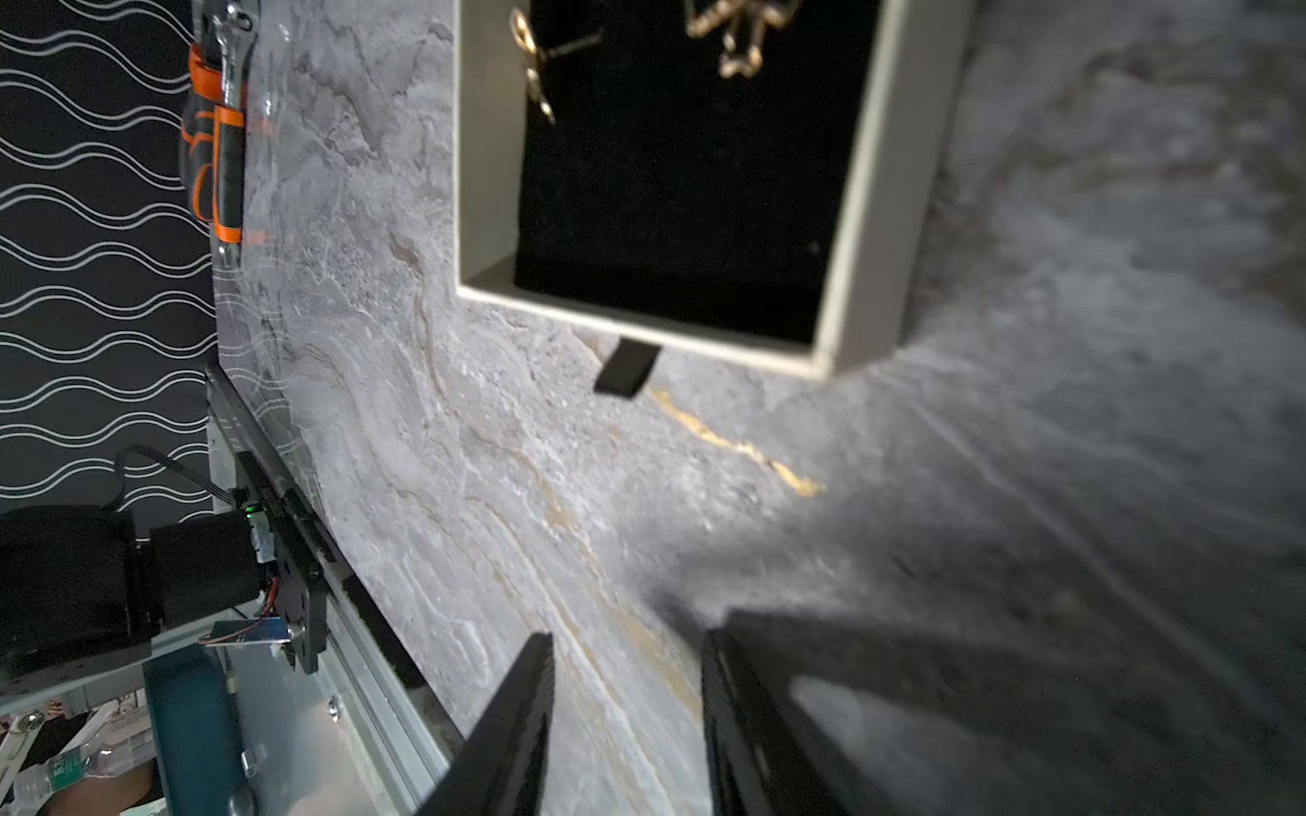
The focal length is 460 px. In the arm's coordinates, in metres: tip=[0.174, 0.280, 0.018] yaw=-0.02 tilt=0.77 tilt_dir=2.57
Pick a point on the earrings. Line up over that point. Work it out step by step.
Earrings: pixel (536, 64)
Spot straight below the gripper: (672, 630)
Error right in the picture: about -0.011 m
Error up in the picture: about 0.107 m
Picture right, in the arm's axes = (cos(yaw), sin(yaw)) = (cos(-0.02), sin(-0.02)) = (1.000, -0.020)
Picture up, in the arm's axes = (-sin(yaw), cos(yaw)) = (0.020, 1.000)
Move = error right * picture right + error up * picture up = -0.011 * (1.000, -0.020) + 0.107 * (0.020, 1.000) = (-0.009, 0.107) m
Goal = tip + move = (0.174, 0.280) + (-0.009, 0.107) = (0.165, 0.387) m
Length of the move = sqrt((-0.009)^2 + 0.107^2) = 0.107 m
Lined up before the move (within 0.02 m)? 0.107 >= 0.02, so no
